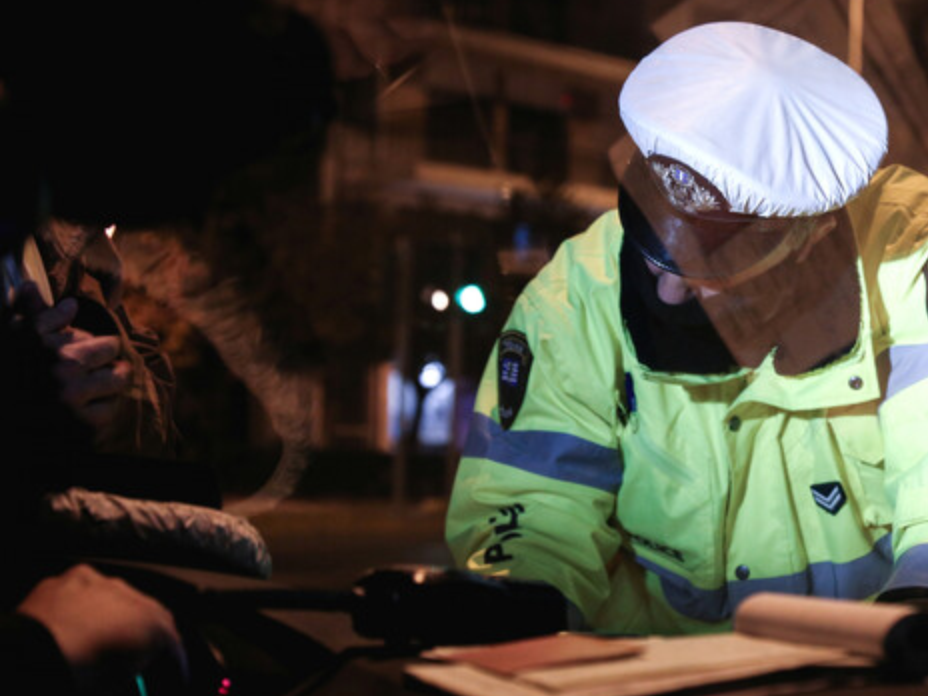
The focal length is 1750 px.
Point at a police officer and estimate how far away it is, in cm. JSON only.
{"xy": [759, 371], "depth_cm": 201.8}
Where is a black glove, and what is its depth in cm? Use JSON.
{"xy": [453, 607], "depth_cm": 158.9}
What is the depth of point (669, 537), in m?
2.10
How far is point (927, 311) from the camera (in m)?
1.95
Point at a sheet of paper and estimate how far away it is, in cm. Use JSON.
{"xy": [627, 675], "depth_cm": 145.3}
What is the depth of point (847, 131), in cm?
189.3
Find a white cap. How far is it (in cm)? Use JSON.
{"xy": [757, 119], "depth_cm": 187.4}
